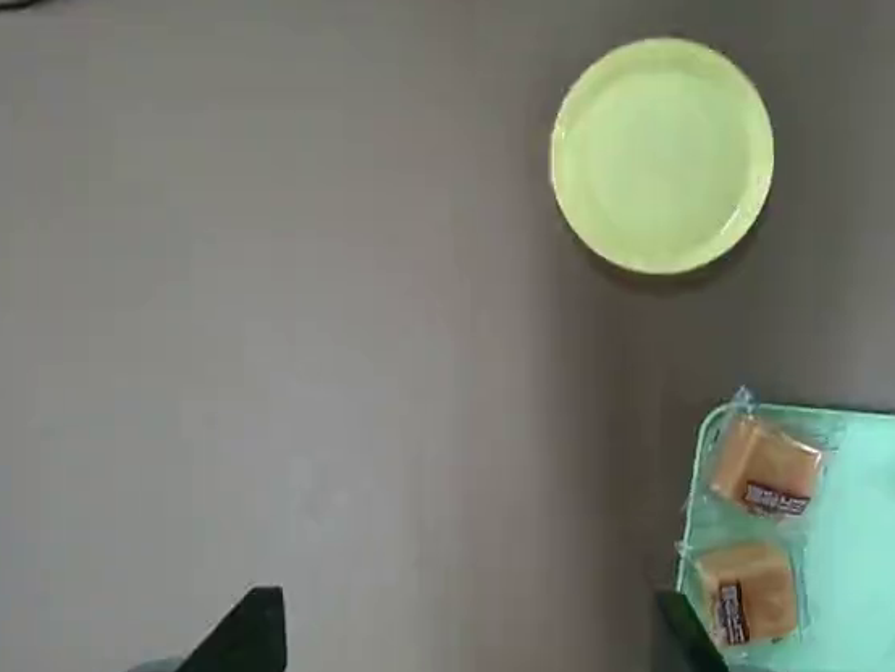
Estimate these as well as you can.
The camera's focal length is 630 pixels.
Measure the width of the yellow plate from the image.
186 mm
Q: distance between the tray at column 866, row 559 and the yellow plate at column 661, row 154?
418 mm
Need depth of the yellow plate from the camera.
524 mm
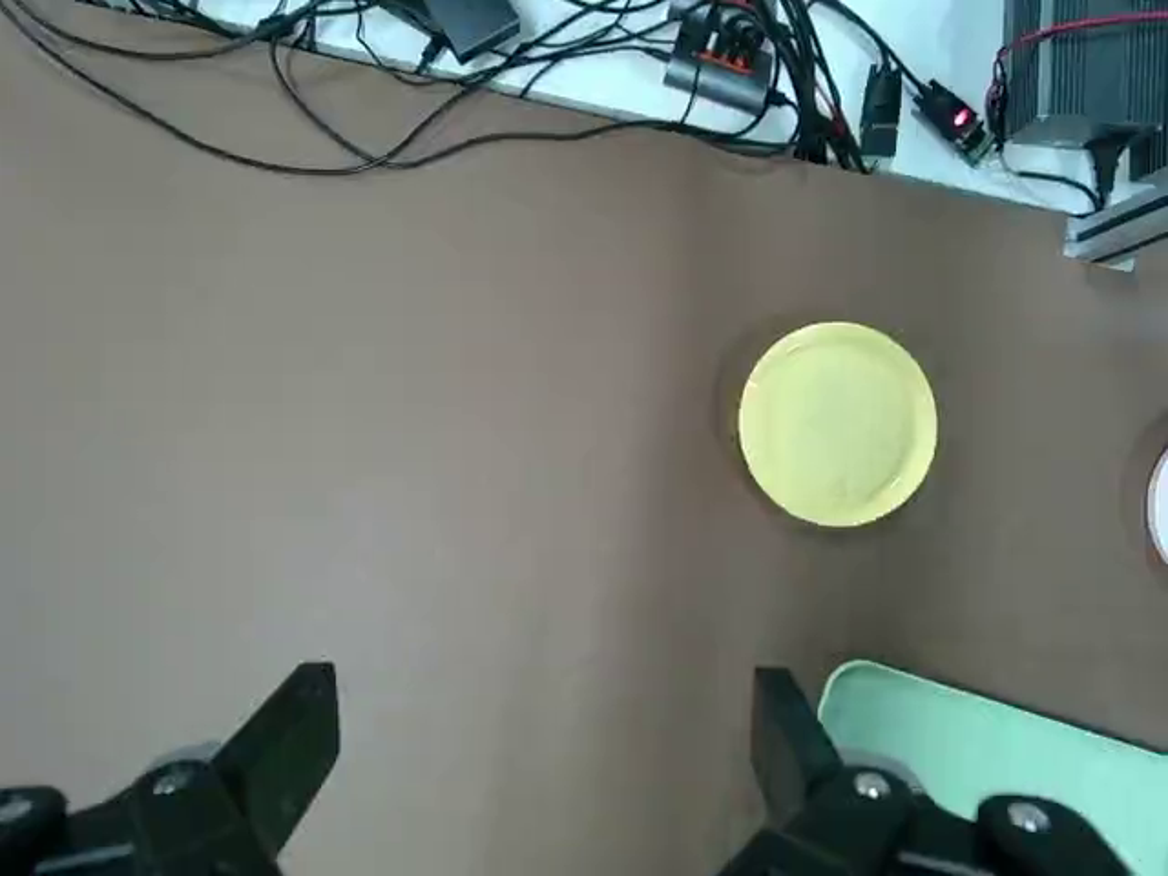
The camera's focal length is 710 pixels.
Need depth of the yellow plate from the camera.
656 mm
